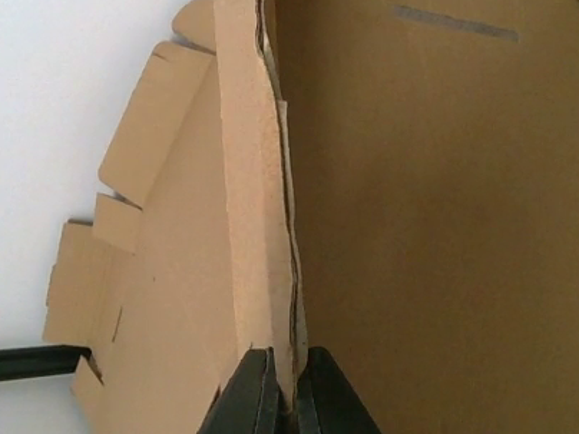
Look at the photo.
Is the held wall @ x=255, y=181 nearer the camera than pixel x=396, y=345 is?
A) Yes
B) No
A)

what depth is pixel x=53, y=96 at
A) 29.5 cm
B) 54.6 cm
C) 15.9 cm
B)

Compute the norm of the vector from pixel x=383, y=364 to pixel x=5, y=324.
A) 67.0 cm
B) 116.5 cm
A)

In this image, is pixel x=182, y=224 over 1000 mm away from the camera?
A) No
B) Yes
A)

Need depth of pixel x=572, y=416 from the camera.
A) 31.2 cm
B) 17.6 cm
B)

